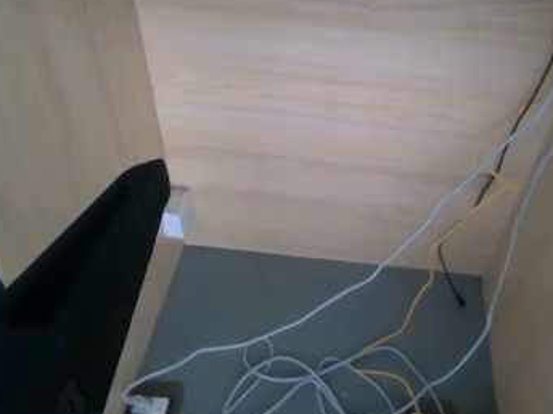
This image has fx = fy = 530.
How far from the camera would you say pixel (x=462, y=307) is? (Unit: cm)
125.5 centimetres
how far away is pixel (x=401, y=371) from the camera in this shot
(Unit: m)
1.173 metres
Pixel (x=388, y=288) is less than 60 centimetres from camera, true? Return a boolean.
False
